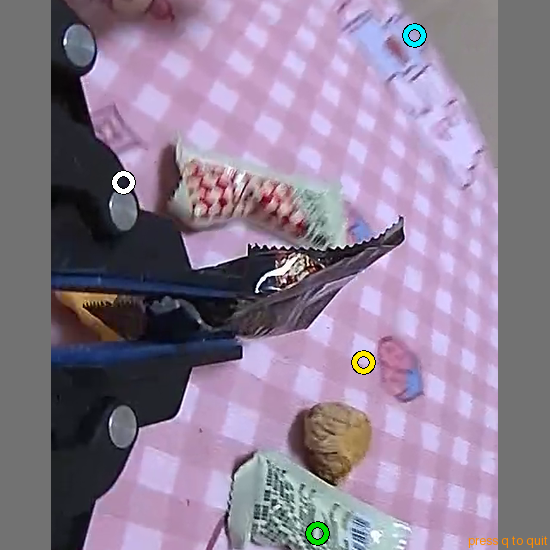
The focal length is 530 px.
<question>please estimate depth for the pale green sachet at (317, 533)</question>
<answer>16.6 cm</answer>
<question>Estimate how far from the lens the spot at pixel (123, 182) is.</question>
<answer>8.6 cm</answer>
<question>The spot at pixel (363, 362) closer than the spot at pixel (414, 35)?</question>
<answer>Yes</answer>
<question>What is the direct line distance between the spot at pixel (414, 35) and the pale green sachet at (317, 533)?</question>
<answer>31.7 cm</answer>
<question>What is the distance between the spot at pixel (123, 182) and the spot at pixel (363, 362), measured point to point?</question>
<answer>15.3 cm</answer>
